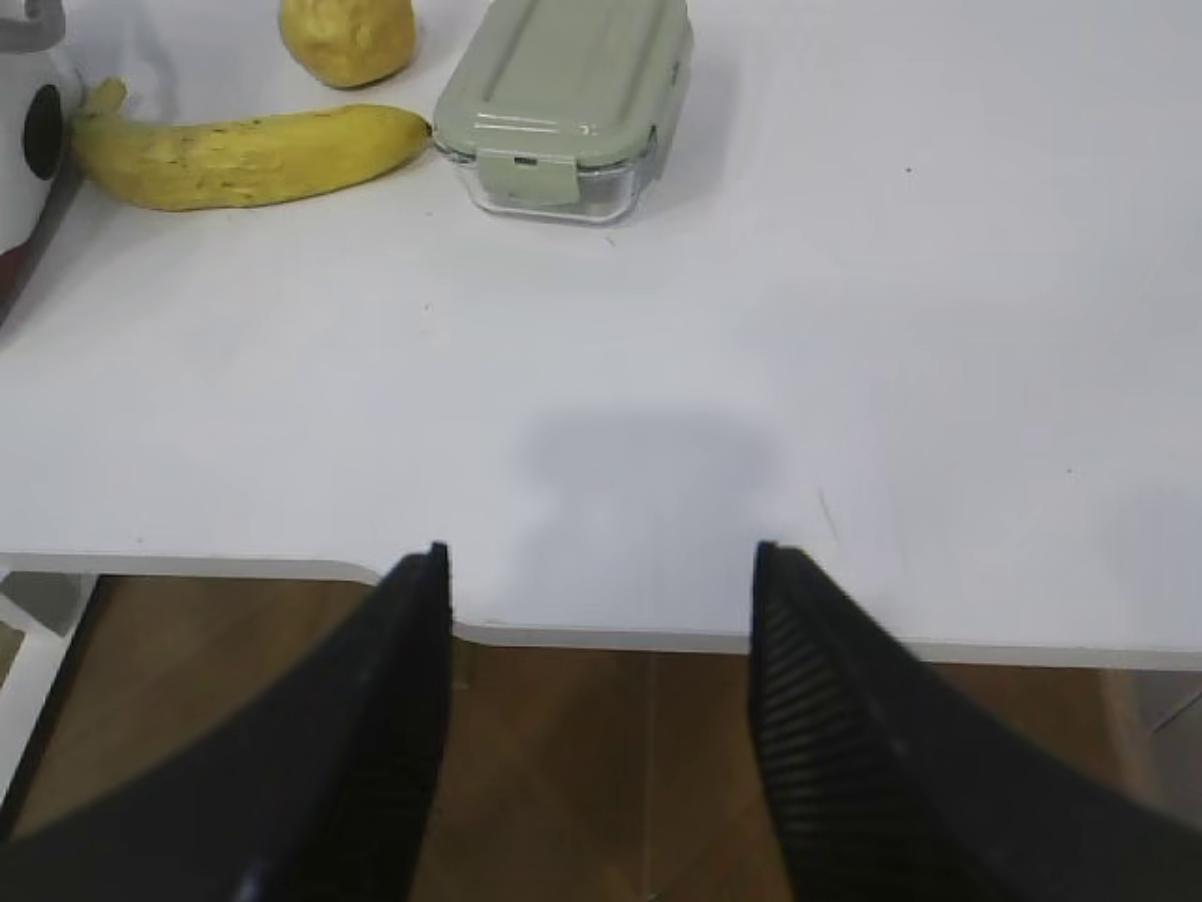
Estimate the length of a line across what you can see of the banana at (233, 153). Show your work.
True span ≈ 15.8 cm
Endpoints: (74, 138), (391, 169)
Span in the image = √((391 - 74)² + (169 - 138)²) = 319 px
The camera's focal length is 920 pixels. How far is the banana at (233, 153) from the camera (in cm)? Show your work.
Distance from the camera = focal length × true span / span in the image = 920 × 15.8 / 319 = 45.6 cm
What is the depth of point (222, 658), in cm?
120.2
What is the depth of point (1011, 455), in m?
0.360
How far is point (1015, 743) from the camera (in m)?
0.076
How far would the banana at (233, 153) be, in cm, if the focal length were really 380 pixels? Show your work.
Distance from the camera = focal length × true span / span in the image = 380 × 15.8 / 319 = 18.8 cm
